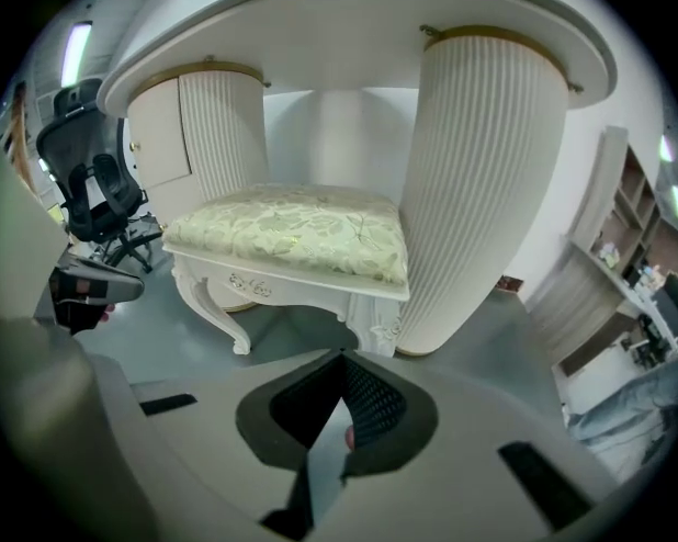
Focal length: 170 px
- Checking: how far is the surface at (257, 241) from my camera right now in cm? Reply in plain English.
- The surface at (257, 241) sits 14.8 cm from the camera.
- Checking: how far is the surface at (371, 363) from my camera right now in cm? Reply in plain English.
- The surface at (371, 363) sits 8.9 cm from the camera.
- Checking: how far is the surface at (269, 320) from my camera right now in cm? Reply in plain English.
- The surface at (269, 320) sits 52.4 cm from the camera.
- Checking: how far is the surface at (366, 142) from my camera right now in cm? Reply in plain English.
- The surface at (366, 142) sits 50.5 cm from the camera.
